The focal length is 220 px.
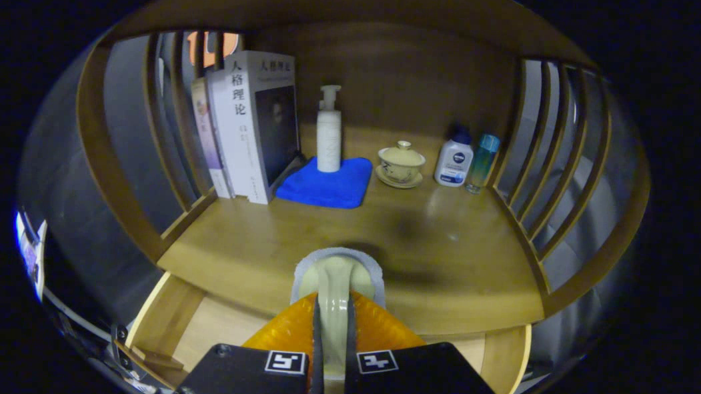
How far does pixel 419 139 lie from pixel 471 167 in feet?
0.398

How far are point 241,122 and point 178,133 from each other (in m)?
0.110

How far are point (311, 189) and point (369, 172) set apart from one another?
12.6 centimetres

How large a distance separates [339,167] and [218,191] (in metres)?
0.226

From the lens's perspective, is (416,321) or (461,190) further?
(461,190)

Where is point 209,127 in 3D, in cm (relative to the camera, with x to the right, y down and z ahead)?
(-19.8, -12.0, 24.4)

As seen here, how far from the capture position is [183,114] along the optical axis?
21.0 cm

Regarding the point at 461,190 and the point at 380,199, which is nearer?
the point at 380,199

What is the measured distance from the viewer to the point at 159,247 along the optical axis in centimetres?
19.5

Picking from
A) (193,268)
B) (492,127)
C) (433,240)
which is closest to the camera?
(193,268)

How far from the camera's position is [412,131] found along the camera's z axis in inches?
15.01

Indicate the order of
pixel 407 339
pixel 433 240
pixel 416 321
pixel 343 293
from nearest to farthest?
pixel 407 339 < pixel 343 293 < pixel 416 321 < pixel 433 240

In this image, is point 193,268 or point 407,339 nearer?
point 407,339

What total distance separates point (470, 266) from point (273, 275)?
0.238m

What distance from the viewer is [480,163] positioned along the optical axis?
13.74 inches

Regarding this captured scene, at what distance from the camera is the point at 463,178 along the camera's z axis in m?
0.384

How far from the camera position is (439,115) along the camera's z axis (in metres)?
0.349

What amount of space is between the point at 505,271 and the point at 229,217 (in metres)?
0.408

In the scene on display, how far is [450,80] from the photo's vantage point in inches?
11.75

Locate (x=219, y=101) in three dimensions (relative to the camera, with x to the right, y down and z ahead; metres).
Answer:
(-0.170, -0.152, 0.219)

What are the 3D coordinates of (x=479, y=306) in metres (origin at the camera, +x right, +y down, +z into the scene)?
(0.148, 0.135, 0.175)

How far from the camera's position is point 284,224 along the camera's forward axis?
11.18 inches

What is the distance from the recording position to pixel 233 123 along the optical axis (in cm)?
24.1
